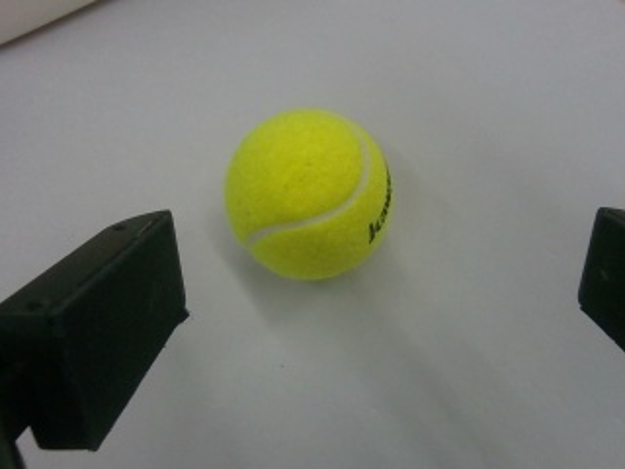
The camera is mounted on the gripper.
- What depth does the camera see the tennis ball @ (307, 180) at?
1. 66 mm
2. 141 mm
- 2
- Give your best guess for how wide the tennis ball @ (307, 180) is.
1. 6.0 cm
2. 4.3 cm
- 1
